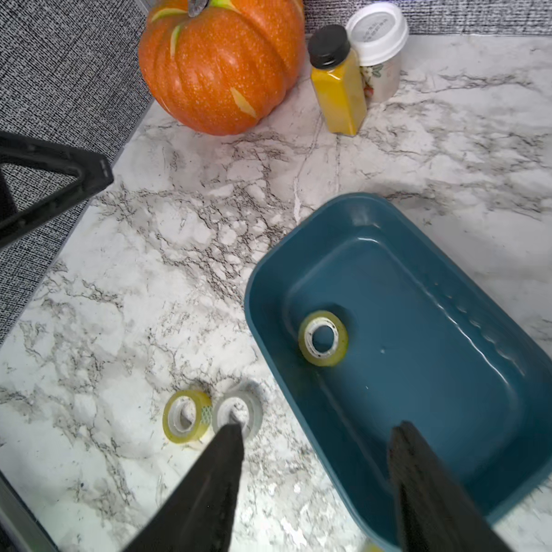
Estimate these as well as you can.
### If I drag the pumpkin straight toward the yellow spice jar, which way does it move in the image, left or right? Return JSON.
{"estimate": "right"}

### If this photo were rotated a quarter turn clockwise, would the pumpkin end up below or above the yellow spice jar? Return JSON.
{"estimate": "above"}

